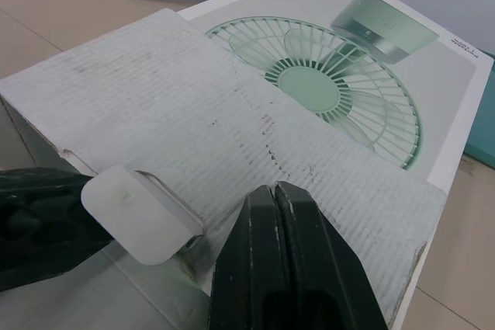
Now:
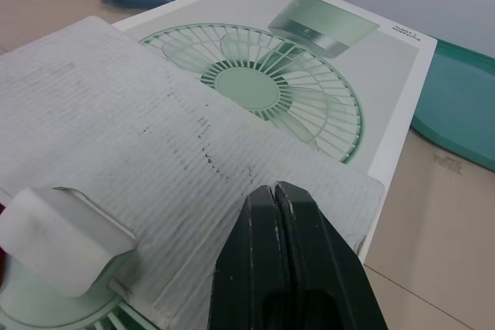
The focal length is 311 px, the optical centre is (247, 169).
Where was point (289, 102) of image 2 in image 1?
[349, 106]
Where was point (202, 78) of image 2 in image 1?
[266, 75]
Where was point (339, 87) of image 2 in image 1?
[398, 94]
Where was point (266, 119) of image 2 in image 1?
[326, 121]
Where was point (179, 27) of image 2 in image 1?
[244, 19]
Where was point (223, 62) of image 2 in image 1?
[286, 60]
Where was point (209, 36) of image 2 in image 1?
[274, 30]
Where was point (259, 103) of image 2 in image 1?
[320, 105]
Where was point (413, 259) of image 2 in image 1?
[444, 271]
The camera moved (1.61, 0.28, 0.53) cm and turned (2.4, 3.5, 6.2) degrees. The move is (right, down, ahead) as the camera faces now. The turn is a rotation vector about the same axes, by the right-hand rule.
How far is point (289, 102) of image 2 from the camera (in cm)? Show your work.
Same point in image 1: (349, 106)
Lens distortion: small
With the camera's turn undone = (349, 106) rotated by (-2.4, -3.5, -6.2) degrees = (321, 111)
Parallax in x = 321 - 289 = 32 px
Pixels from centre = 321 - 247 = 74 px
Depth = (focal length * move right - pixels from centre * move ahead) / parallax = (311 * 1.61 - 74 * 0.53) / 32 = (500.71 - 39.22) / 32 = 461.49 / 32 = 14.4 cm
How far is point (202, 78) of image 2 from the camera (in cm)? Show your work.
Same point in image 1: (266, 75)
Lens distortion: small
With the camera's turn undone = (266, 75) rotated by (-2.4, -3.5, -6.2) degrees = (237, 89)
Parallax in x = 237 - 202 = 35 px
Pixels from centre = 237 - 247 = -10 px
Depth = (focal length * move right - pixels from centre * move ahead) / parallax = (311 * 1.61 - (-10) * 0.53) / 35 = (500.71 - (-5.3)) / 35 = 506.01 / 35 = 14.5 cm
